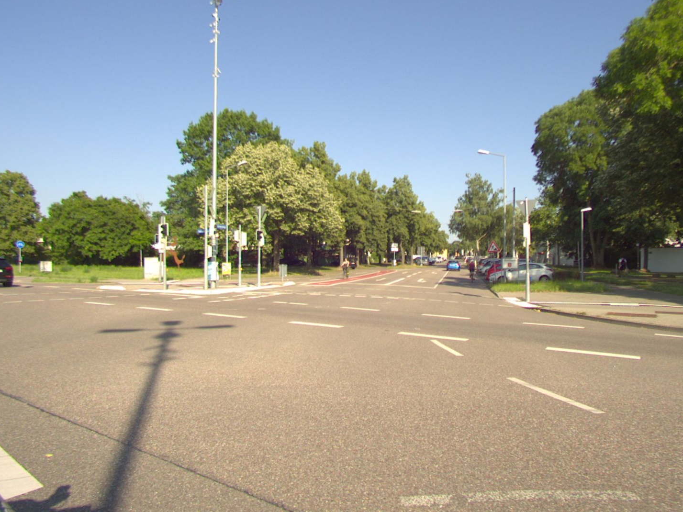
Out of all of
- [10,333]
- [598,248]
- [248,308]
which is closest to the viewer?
[10,333]

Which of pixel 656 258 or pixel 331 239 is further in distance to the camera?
pixel 656 258

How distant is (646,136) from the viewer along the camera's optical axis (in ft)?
110

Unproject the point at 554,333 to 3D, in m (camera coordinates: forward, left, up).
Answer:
(10.32, -4.67, -1.64)

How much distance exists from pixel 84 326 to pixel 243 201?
33.0 metres

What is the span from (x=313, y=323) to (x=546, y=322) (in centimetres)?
614

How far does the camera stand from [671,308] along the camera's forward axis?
15064 mm

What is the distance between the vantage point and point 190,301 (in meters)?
17.9

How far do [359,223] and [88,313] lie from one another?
159ft

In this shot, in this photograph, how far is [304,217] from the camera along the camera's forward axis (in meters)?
40.1

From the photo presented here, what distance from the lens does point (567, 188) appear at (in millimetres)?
60790

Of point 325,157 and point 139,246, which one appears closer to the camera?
point 325,157

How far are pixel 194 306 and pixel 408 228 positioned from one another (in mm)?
63713

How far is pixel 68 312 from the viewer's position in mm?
13427

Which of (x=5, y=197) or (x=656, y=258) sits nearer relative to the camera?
(x=656, y=258)

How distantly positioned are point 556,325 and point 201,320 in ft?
28.7

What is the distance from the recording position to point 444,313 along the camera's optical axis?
14.4 meters

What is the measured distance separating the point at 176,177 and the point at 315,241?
22.7 meters

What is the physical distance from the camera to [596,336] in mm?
9739

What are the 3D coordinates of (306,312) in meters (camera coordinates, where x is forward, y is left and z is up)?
(13.90, 1.00, -1.59)

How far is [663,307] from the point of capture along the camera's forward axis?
1531 cm

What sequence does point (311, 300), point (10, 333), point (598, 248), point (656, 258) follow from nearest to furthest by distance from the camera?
1. point (10, 333)
2. point (311, 300)
3. point (656, 258)
4. point (598, 248)

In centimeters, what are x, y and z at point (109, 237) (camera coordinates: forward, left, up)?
(6845, 3272, 259)
